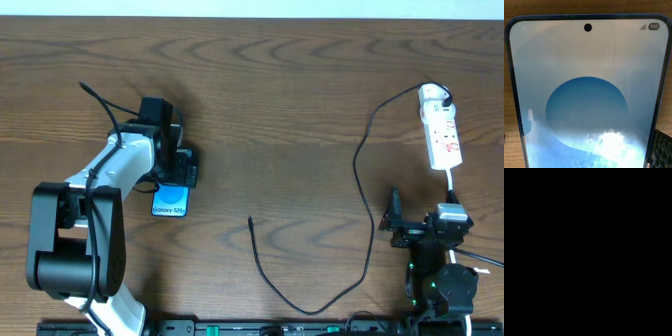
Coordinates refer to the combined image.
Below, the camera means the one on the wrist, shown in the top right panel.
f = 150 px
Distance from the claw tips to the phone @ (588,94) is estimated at 3.5 cm.
